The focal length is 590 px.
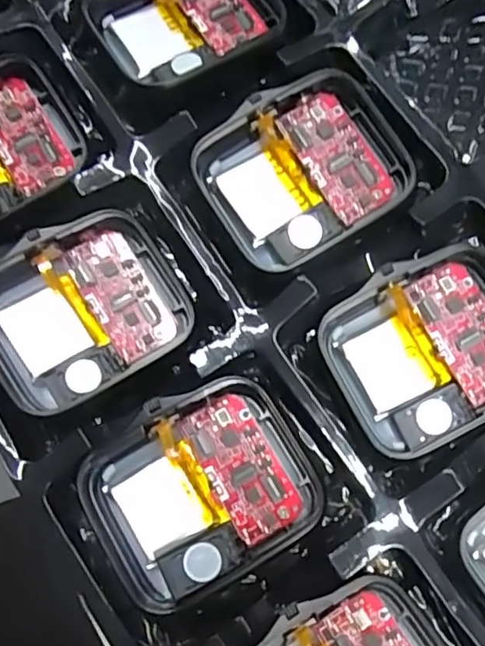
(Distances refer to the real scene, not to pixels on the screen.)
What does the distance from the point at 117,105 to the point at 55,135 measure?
0.054 feet

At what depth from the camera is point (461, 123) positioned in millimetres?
143

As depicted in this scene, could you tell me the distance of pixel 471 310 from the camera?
0.124 m

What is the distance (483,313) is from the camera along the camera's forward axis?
0.123 meters

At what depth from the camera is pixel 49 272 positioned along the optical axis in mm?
135

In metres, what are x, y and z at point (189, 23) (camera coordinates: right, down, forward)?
(-0.012, -0.072, 0.157)

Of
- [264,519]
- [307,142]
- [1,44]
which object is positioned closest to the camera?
[264,519]

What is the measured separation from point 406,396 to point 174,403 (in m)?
0.049

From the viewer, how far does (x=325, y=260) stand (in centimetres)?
12.8

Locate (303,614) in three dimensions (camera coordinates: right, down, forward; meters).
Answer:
(0.012, 0.057, 0.108)

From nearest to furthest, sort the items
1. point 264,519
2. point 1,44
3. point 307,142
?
point 264,519 → point 307,142 → point 1,44

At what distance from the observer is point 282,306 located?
0.127 m

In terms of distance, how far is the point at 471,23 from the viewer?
0.157m

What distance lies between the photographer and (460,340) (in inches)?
4.83

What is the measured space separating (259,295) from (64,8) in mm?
89

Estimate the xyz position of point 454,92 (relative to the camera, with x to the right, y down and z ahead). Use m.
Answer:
(0.051, -0.054, 0.145)

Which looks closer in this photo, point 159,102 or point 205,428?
point 205,428

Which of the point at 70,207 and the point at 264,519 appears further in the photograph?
the point at 70,207

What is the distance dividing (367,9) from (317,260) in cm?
6.6

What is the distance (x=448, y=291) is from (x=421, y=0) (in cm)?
8.1

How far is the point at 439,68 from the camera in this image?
0.488 feet

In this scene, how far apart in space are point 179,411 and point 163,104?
0.237 ft
